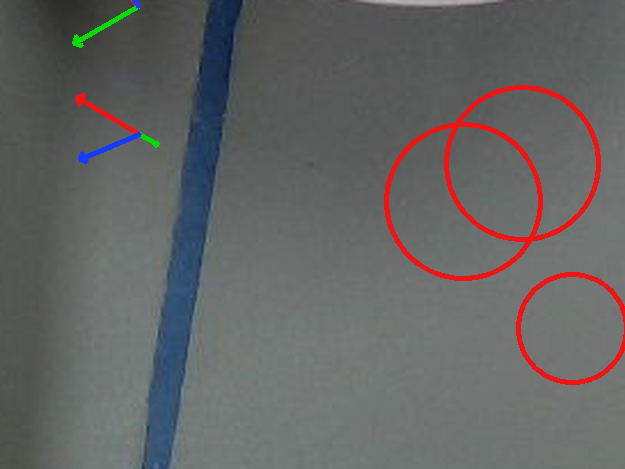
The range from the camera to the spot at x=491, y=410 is 348 millimetres.
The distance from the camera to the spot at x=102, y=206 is 326 millimetres.
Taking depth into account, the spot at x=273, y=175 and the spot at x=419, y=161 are 45 millimetres apart.
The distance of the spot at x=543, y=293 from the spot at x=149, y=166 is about 129 millimetres.
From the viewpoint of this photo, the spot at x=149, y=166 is 325 millimetres away.
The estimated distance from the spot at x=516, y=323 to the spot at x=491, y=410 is 29 millimetres.
